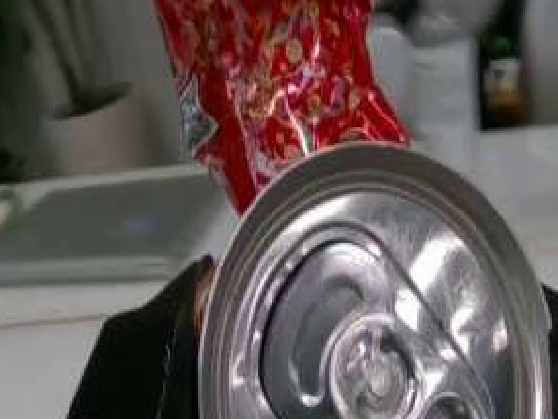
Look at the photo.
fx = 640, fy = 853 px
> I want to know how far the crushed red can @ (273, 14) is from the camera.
Approx. 137 mm
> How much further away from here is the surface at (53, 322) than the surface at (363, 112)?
Approx. 392 mm
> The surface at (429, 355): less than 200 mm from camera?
Yes
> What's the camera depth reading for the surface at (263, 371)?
Approx. 105 mm
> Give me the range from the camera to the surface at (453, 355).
Approx. 104 mm
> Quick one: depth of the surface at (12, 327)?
Approx. 544 mm
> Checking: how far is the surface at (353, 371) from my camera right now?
Approx. 103 mm
